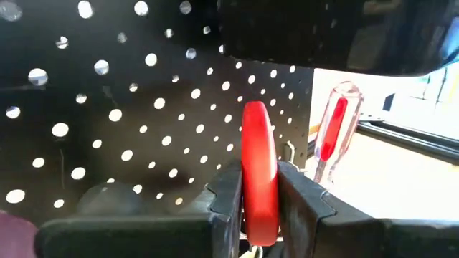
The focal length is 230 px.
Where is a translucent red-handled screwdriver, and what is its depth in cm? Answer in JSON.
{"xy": [340, 119], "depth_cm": 16.0}
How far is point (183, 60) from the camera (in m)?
0.142
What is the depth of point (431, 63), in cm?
7.3
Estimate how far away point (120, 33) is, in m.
0.116
